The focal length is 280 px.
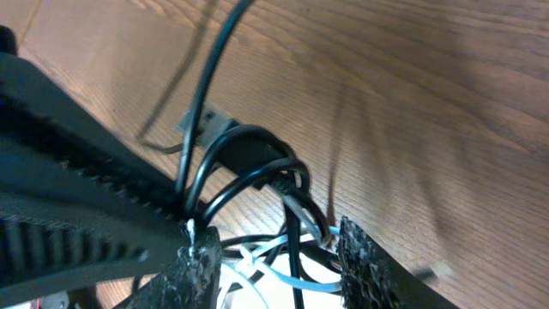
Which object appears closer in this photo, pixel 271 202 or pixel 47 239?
pixel 47 239

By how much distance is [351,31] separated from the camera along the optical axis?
260mm

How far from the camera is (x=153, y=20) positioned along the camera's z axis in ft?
1.39

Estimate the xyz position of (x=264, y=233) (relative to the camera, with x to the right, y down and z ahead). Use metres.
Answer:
(-0.007, 0.076, 0.265)

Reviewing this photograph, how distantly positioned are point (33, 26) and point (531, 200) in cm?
94.9

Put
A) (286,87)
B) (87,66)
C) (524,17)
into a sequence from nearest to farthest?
1. (524,17)
2. (286,87)
3. (87,66)

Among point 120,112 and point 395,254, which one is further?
point 120,112

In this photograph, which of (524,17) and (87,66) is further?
(87,66)

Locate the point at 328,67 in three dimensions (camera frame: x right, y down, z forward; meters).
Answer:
(0.054, -0.082, 0.265)

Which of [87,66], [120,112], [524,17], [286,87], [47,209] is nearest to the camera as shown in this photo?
[47,209]

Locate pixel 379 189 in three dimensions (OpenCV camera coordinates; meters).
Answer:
(0.086, 0.029, 0.222)

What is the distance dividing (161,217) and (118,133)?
0.38m

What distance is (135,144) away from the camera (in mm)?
385

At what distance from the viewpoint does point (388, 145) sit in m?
0.23

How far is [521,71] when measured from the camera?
192 mm

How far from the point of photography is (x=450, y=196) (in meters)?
0.20

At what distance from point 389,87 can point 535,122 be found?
0.10 meters

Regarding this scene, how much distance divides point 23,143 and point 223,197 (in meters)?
0.06

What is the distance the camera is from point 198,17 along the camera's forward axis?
1.221 ft

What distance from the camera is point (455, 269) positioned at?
0.620 feet

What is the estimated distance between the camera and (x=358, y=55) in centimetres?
25.2

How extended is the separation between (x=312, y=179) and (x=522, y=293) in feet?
0.51

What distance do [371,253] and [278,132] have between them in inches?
8.37
